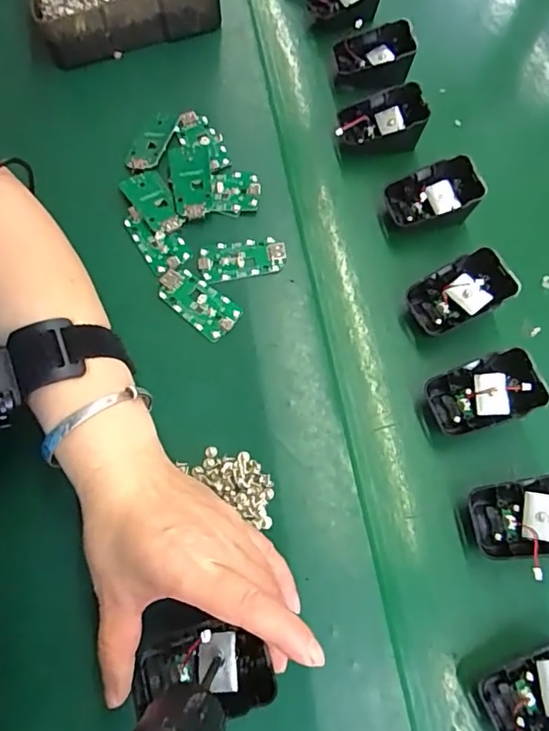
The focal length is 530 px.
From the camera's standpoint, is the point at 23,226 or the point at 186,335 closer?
the point at 23,226

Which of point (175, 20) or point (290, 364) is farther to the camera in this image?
point (175, 20)

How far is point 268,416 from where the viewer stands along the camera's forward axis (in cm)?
35.5

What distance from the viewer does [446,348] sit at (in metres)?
0.38

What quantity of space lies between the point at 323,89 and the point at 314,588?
1.386 ft

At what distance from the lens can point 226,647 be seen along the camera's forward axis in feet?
0.92

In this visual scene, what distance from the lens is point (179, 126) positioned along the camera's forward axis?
0.45m

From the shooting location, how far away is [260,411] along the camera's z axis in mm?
357

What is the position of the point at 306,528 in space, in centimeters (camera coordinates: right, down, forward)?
(2.0, 10.1, 32.8)

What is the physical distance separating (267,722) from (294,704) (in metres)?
0.02

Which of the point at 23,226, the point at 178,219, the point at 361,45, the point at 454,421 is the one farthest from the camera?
the point at 361,45

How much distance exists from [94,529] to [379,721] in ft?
0.61

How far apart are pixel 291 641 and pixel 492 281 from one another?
0.888 feet

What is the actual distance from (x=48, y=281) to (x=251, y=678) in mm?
235

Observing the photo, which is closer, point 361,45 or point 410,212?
point 410,212

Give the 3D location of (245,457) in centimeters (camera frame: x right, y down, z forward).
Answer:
(-1.9, 5.9, 34.2)

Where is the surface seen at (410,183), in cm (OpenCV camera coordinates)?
(10.8, -14.4, 42.0)

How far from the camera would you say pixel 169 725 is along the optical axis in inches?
7.94

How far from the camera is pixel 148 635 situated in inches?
10.60

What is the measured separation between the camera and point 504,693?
11.51 inches

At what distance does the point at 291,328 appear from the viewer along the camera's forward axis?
1.251 ft

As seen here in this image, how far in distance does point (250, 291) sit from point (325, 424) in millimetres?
114

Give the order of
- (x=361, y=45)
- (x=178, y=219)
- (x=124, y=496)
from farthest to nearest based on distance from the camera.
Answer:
(x=361, y=45)
(x=178, y=219)
(x=124, y=496)
